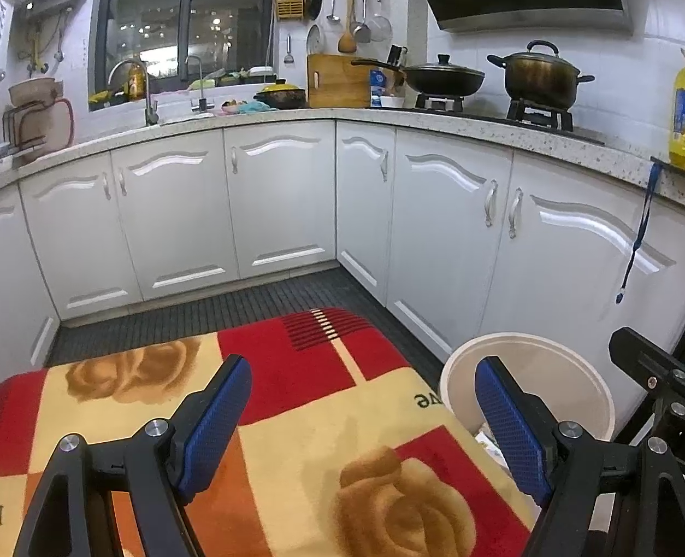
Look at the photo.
[request] For this image, determine the depth of pixel (210, 168).
A) 119.1cm
B) 30.0cm
C) 59.8cm
D) 237.4cm
[reply] A
[request] How far is pixel (184, 254) from where the picture was taken?
A) 53.8cm
B) 34.6cm
C) 83.9cm
D) 130.7cm
[reply] D
[request] Work out how far pixel (620, 92) is from the camera's viewpoint.
A) 65.9cm
B) 105.4cm
[reply] A
[request] Depth reading at pixel (548, 428)?
A) 12.7cm
B) 7.0cm
C) 3.8cm
[reply] B
